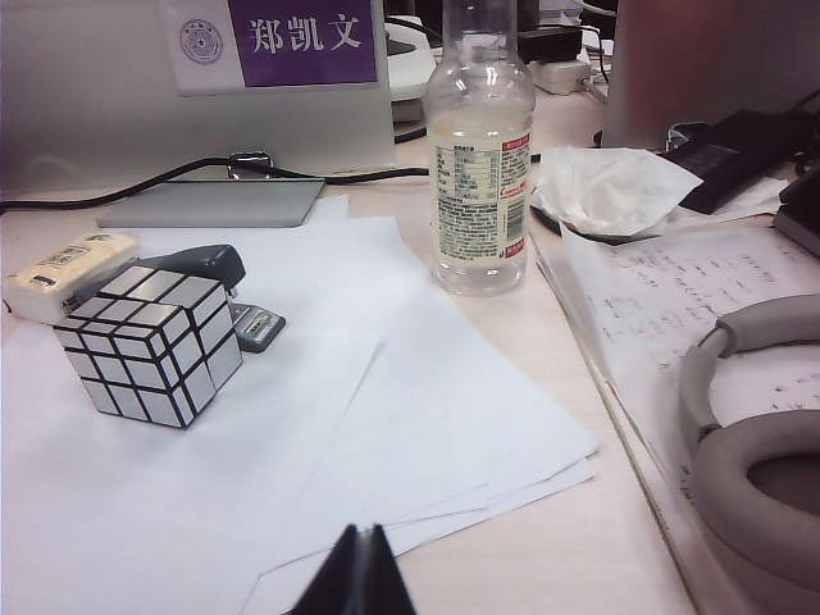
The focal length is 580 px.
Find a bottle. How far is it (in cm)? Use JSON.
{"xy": [478, 155], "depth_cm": 33.4}
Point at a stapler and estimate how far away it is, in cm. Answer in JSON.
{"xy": [212, 268], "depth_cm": 33.0}
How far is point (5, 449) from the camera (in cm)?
29.5
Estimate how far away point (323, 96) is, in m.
0.543
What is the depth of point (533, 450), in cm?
27.7
